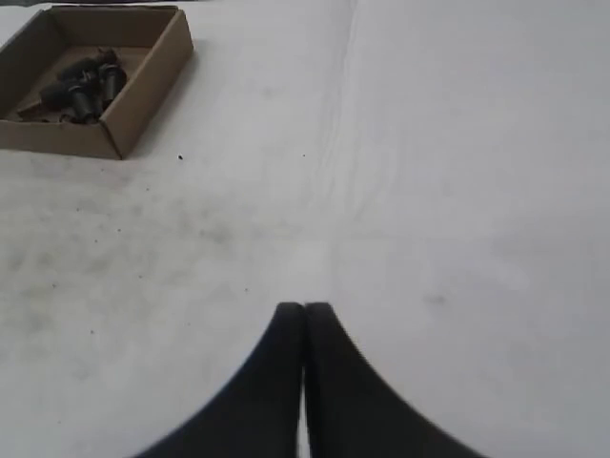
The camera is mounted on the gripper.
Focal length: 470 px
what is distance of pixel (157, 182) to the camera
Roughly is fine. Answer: Around 351mm.
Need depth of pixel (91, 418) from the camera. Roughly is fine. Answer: Around 249mm.
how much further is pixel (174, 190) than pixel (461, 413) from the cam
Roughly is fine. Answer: 112mm, approximately.
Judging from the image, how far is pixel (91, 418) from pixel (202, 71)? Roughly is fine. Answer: Just about 301mm.
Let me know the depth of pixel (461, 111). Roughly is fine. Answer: Its depth is about 365mm.
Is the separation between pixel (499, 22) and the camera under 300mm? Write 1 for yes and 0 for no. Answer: 0
